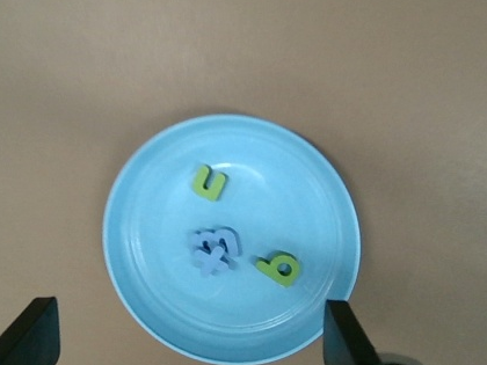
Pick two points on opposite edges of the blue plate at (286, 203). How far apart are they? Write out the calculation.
Physical size ≈ 19.7 cm
Edge pixels: (156, 338), (304, 140)
Size in the image = √((304 − 156)² + (338 − 140)²) = 247 px
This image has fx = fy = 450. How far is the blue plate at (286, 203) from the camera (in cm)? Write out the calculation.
Distance from the camera = focal length × physical size ÷ size in the image = 450 × 19.7 ÷ 247 = 35.9 cm
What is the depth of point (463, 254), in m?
0.347
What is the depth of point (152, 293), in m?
0.369
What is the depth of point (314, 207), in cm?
34.6
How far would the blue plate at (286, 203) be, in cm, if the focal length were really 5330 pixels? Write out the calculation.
Distance from the camera = focal length × physical size ÷ size in the image = 5330 × 19.7 ÷ 247 = 425.1 cm
